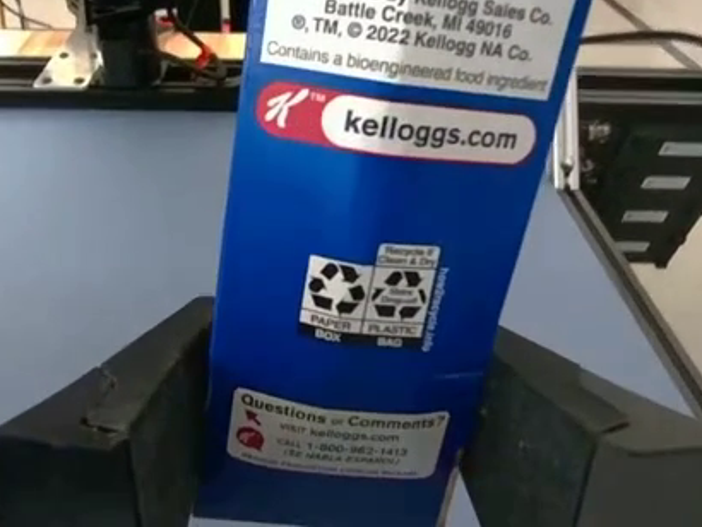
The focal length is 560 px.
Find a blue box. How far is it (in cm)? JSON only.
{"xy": [345, 426], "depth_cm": 8.0}
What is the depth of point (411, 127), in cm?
6.6
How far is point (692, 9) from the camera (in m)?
2.898
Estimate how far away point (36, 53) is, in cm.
58.5
